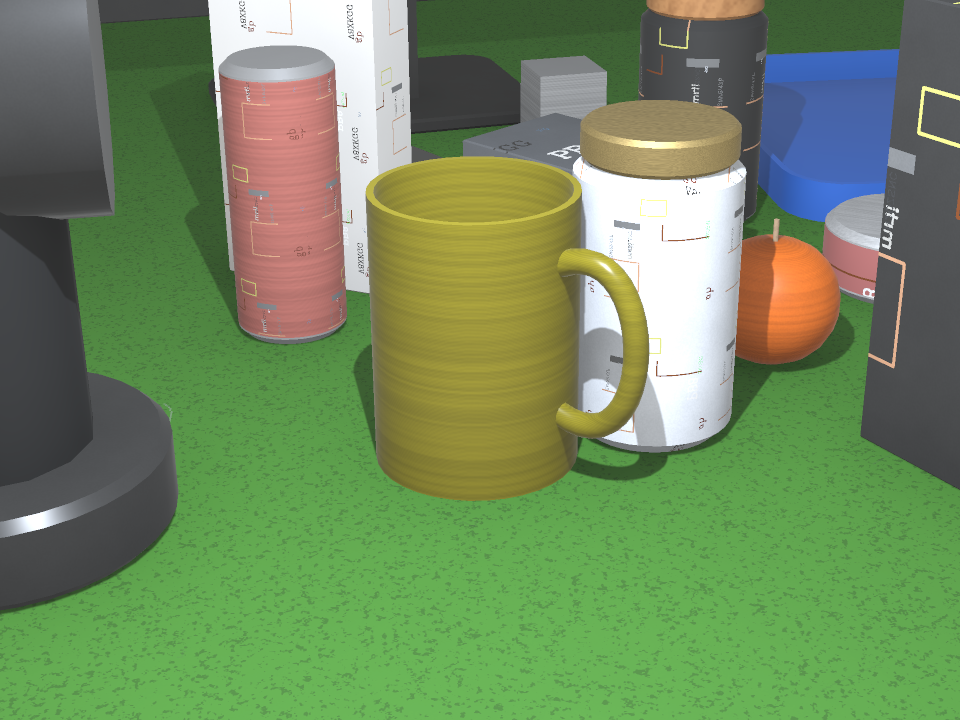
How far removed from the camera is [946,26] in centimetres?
57.8

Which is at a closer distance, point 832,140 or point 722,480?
point 722,480

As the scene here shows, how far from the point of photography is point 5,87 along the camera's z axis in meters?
0.496

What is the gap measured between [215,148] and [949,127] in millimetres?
585

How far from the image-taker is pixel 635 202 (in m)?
0.609

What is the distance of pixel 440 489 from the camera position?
623 millimetres

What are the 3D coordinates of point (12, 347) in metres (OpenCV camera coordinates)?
(-0.161, -0.004, 0.548)

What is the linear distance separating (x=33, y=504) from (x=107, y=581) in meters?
0.041

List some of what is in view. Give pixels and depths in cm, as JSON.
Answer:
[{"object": "jar", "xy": [674, 258], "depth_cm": 61.6}, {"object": "mug", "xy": [486, 326], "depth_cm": 59.2}]

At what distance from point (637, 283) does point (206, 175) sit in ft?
1.491

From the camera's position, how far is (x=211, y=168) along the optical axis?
1.015 meters

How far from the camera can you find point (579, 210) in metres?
0.605

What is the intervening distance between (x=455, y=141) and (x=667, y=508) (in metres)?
0.500

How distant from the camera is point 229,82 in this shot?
71.3cm

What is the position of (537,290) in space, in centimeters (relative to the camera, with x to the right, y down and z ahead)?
(2.2, -2.6, 59.4)

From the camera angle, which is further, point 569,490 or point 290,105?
point 290,105

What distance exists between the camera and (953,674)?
516 millimetres

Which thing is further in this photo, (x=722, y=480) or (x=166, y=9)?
(x=166, y=9)
